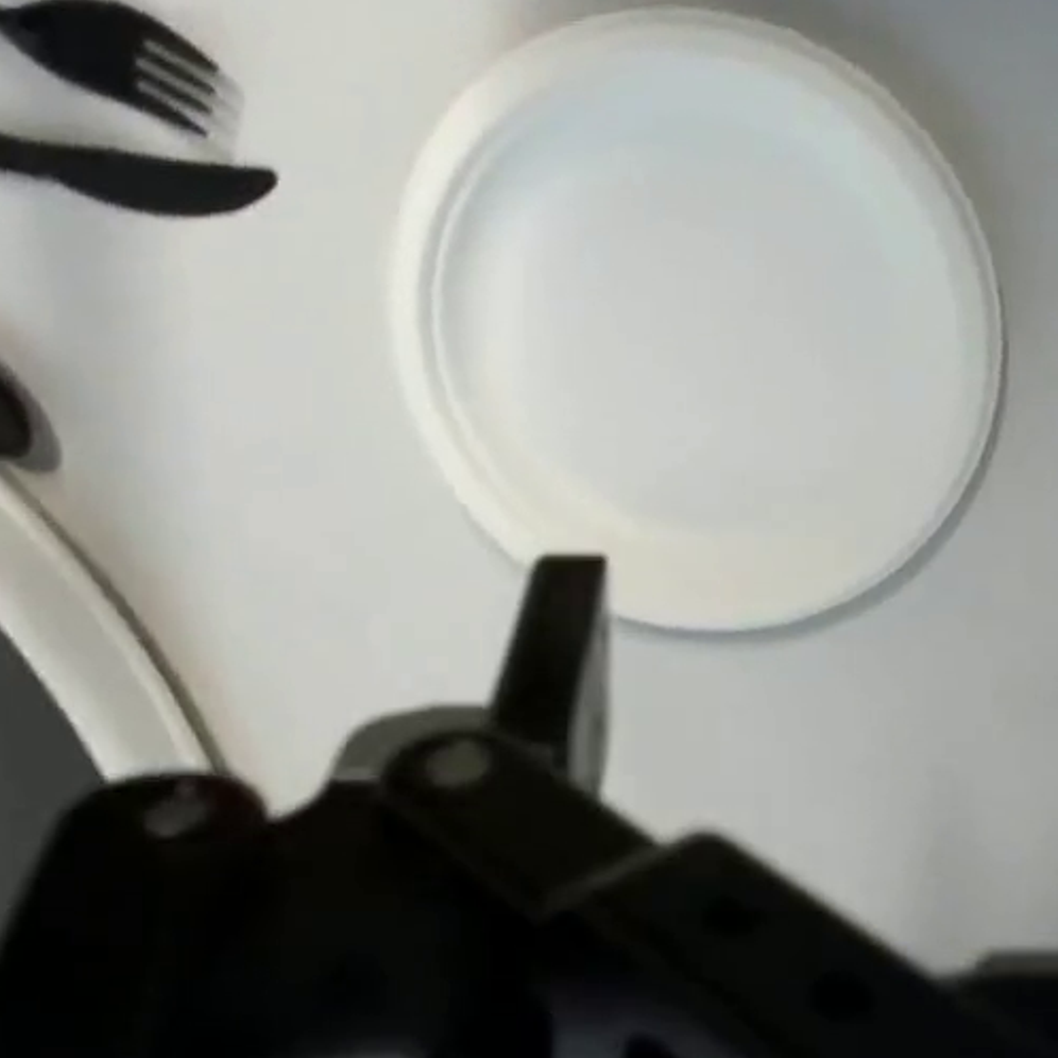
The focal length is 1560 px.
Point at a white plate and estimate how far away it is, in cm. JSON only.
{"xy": [695, 311], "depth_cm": 37.9}
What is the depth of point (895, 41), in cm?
34.8
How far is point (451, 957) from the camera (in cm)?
11.4
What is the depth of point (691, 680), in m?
0.417
